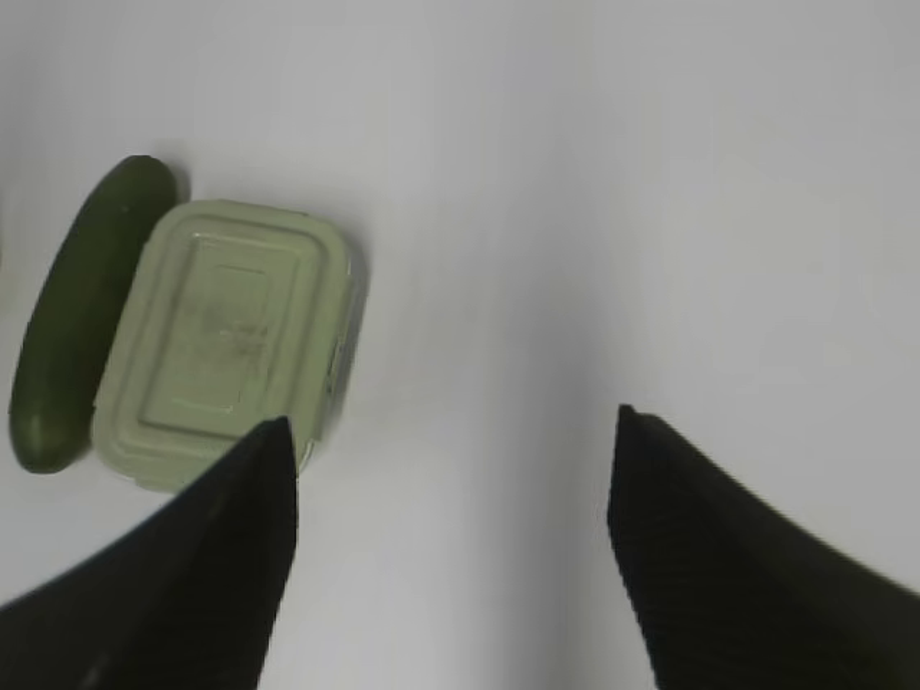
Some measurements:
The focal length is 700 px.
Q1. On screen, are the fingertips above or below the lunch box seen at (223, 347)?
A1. below

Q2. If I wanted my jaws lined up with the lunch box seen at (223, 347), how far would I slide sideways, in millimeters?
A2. left: 108

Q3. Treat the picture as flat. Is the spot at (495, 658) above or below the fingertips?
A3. below

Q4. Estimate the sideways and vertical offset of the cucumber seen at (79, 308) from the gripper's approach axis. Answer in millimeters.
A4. left: 185; down: 70

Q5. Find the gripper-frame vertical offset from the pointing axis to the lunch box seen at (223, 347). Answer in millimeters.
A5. down: 80

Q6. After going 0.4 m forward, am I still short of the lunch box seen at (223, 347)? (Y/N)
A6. N

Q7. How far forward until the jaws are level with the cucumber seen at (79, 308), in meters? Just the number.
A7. 0.234

